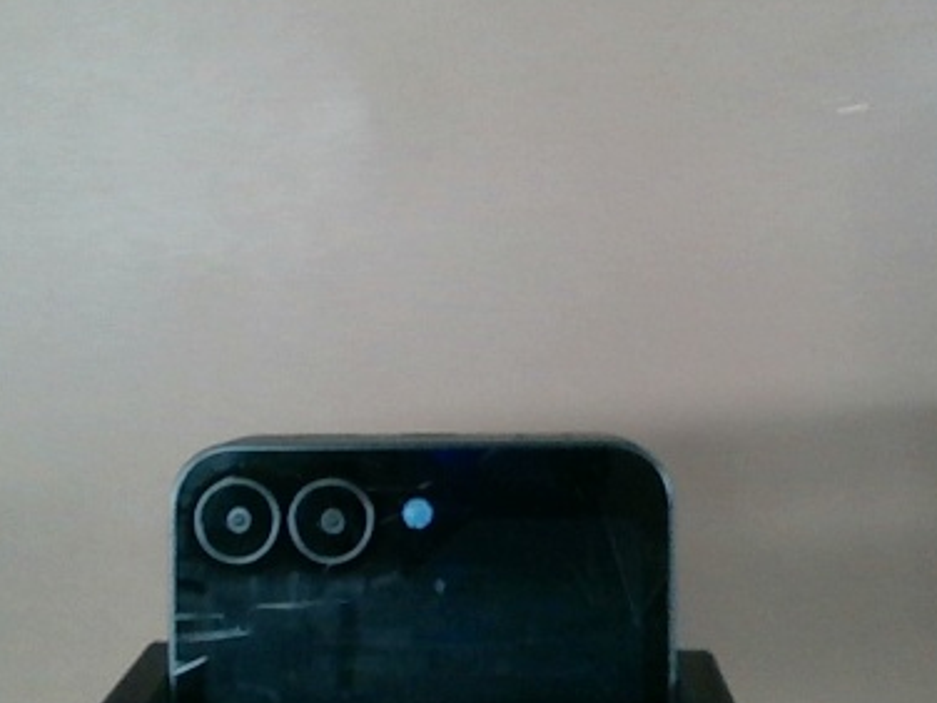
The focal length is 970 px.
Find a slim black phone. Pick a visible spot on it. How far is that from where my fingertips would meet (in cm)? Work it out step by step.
Where the fingertips would meet: pixel (438, 686), depth ≈ 16.4 cm
Slim black phone: pixel (422, 644), depth ≈ 13.9 cm
Forward = object depth - fingertip depth = 13.9 - 16.4 = -2.5 cm
Right of the fingertips ≈ -0.1 cm
Down from the fingertips ≈ -1.5 cm
Distance = √(forward² + right² + down²) = √((-2.5)² + (-0.1)² + (-1.5)²) = 2.9 cm
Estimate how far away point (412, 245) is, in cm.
36.9
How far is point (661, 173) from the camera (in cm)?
37.5
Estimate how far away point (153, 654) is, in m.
0.15
